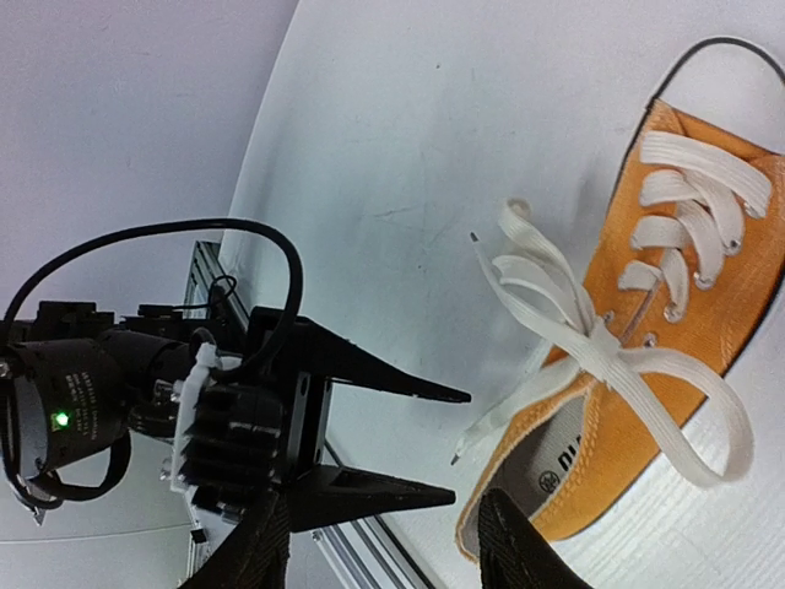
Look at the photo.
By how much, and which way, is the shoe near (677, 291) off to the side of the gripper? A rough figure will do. 10 cm to the right.
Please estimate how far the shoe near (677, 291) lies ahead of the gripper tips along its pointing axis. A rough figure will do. 5 cm.
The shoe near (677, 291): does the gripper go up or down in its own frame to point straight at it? Up.
